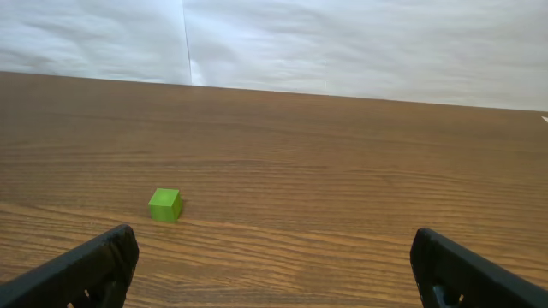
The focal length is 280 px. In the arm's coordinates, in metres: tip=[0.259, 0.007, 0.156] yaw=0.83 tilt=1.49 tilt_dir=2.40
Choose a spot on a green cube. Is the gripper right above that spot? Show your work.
Green cube: at (166, 204)
Where the gripper would land: below the image
Offset right in the image ≈ -0.117 m
Offset up in the image ≈ 0.163 m
Image right, in the arm's axes = (cos(yaw), sin(yaw)) = (cos(0.83), sin(0.83)) = (0.675, 0.738)
Image up, in the arm's axes = (-sin(yaw), cos(yaw)) = (-0.738, 0.675)
Move = offset right × image right + offset up × image up = -0.117 × (0.675, 0.738) + 0.163 × (-0.738, 0.675) = (-0.199, 0.024) m
Target = tip + move = (0.259, 0.007) + (-0.199, 0.024) = (0.060, 0.031) m
Distance to move = √((-0.199)² + 0.024²) = 0.200 m
Lined up (within 0.02 m)? 0.200 ≥ 0.02, so no
